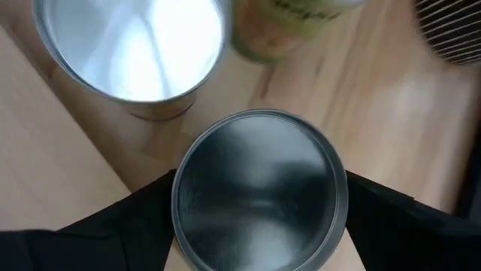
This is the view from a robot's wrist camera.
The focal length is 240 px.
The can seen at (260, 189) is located 18mm from the end effector's fingertips.
